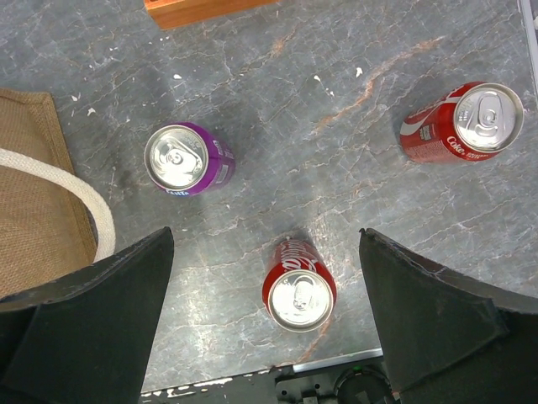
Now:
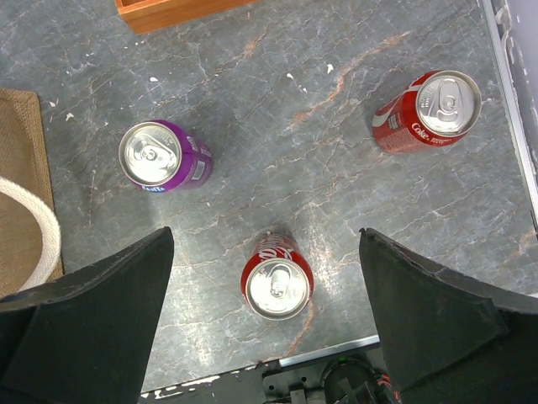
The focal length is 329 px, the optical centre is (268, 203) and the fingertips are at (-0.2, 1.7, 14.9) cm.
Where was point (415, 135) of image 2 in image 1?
[450, 149]
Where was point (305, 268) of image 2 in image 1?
[329, 280]
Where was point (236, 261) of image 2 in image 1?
[254, 265]
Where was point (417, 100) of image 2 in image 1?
[455, 113]
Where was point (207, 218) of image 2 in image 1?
[226, 220]
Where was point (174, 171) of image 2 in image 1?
[200, 177]
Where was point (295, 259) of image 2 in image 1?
[319, 271]
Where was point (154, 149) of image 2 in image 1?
[180, 153]
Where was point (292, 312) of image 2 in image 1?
[314, 324]
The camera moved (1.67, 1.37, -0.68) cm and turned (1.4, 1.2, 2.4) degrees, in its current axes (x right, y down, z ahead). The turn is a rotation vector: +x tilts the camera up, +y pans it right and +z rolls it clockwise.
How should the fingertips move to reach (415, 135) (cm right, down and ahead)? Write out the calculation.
In image 1: (450, 149)
Lens distortion: small
Without the rotation = (450, 149) rotated by (-1.4, -1.2, -2.4) degrees = (438, 150)
Shift in x = 438 - 415 = 23 px
Pixels from centre = 438 - 268 = 170 px
Depth = (focal length × move right - pixels from centre × move ahead) / shift = (329 × 1.67 - 170 × (-0.68)) / 23 = (549.43 - (-115.6)) / 23 = 665.03 / 23 = 28.9 cm
Right of the camera = (x - centre x) × depth / focal length = (415 - 268) × 28.9 / 329 = 12.9 cm
Down from the camera = (y - centre y) × depth / focal length = (135 - 203) × 28.9 / 329 = -6.0 cm
Offset = (right, down, depth) - fingertips = (12.9, -6.0, 28.9) - (-0.2, 1.7, 14.9) = (13.1, -7.7, 14.0) cm
Between the fingers? no
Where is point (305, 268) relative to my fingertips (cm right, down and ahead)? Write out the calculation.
In image 1: (329, 280)
Lens distortion: small
Without the rotation = (329, 280) rotated by (-1.4, -1.2, -2.4) degrees = (326, 286)
Shift in x = 326 - 305 = 21 px
Pixels from centre = 326 - 268 = 58 px
Depth = (focal length × move right - pixels from centre × move ahead) / shift = (329 × 1.67 - 58 × (-0.68)) / 21 = (549.43 - (-39.44)) / 21 = 588.87 / 21 = 28.0 cm
Right of the camera = (x - centre x) × depth / focal length = (305 - 268) × 28.0 / 329 = 3.1 cm
Down from the camera = (y - centre y) × depth / focal length = (268 - 203) × 28.0 / 329 = 5.5 cm
Offset = (right, down, depth) - fingertips = (3.1, 5.5, 28.0) - (-0.2, 1.7, 14.9) = (3.3, 3.8, 13.1) cm
Between the fingers? no
